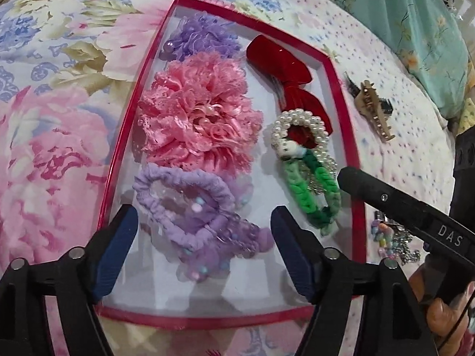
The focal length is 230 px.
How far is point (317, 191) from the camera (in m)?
0.18
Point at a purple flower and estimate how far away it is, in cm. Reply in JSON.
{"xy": [200, 38], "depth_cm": 18.9}
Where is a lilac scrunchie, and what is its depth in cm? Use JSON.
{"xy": [186, 212], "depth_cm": 13.2}
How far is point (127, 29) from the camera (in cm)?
19.9
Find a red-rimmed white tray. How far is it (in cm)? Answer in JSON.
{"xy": [344, 114], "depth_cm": 21.6}
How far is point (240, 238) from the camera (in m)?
0.13
